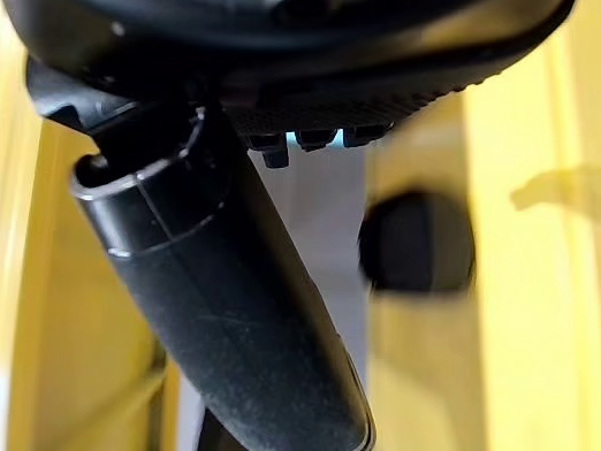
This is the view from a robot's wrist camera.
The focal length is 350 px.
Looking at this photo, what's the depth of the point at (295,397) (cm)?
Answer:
About 8.6 centimeters.
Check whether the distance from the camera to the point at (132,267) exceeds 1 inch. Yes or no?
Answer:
Yes.
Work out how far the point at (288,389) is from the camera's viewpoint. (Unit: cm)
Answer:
About 8.4 centimeters.
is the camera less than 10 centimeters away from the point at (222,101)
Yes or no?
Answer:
Yes.
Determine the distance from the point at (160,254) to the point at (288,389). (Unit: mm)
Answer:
About 46 millimeters.
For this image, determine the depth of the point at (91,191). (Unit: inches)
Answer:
About 2.4 inches.
